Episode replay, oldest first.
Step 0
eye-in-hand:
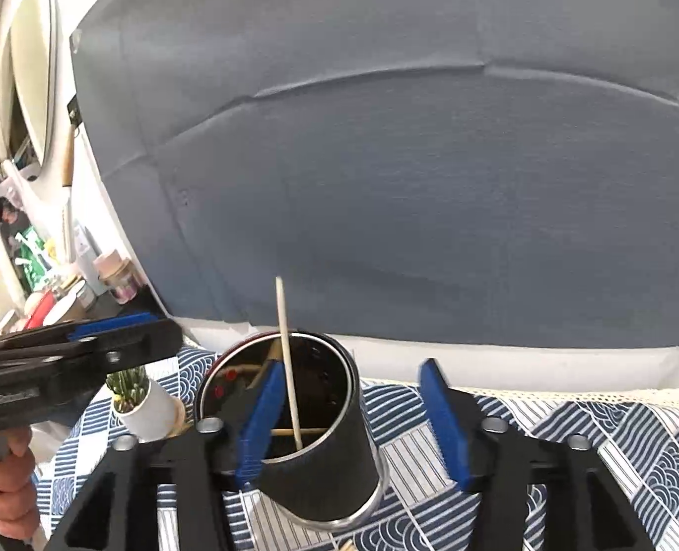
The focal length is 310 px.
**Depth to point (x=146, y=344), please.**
11.2 centimetres

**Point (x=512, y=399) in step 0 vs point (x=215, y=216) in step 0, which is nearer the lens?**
point (x=512, y=399) in step 0

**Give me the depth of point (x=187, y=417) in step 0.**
33.9 centimetres

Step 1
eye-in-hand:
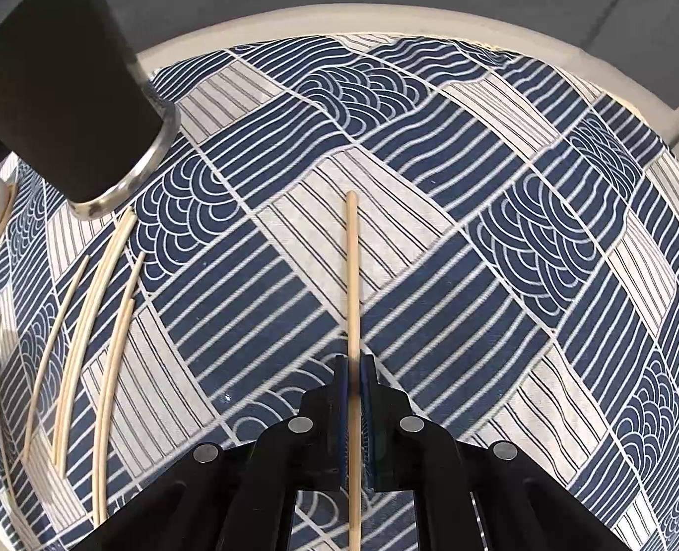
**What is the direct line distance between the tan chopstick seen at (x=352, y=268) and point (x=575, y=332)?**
12.5 centimetres

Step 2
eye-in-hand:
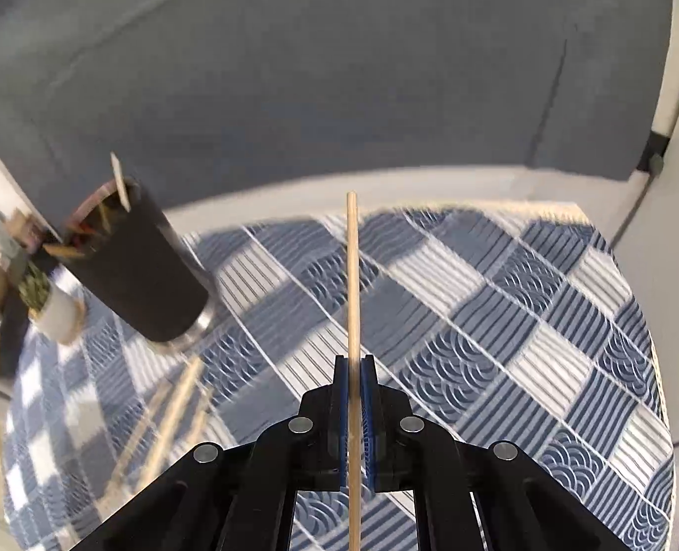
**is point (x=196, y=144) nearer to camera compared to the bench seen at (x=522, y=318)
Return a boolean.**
false

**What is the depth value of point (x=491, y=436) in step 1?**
11.3 centimetres

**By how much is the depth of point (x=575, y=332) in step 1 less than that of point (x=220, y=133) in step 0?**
16.3 centimetres

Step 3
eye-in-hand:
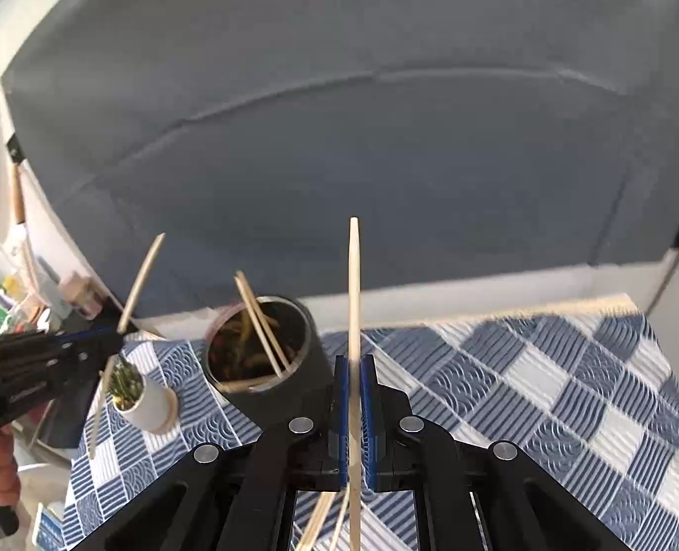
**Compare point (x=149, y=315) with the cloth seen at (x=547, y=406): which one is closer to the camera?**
the cloth seen at (x=547, y=406)

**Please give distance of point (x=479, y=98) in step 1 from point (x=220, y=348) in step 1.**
22.7 centimetres

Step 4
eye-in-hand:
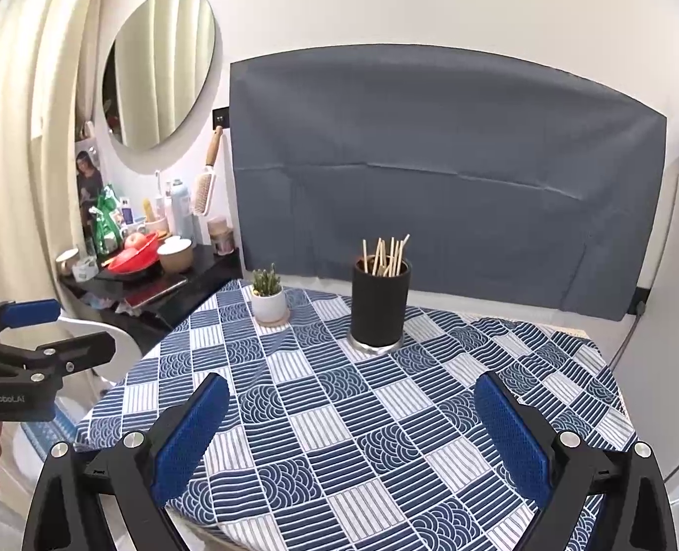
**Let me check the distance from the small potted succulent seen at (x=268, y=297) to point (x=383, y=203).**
34.2 centimetres

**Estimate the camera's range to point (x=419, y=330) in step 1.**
13.1 centimetres

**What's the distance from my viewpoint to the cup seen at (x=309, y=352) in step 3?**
23.1 centimetres

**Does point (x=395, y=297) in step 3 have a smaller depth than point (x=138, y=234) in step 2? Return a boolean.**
false

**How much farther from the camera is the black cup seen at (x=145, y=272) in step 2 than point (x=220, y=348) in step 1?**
9.2 centimetres

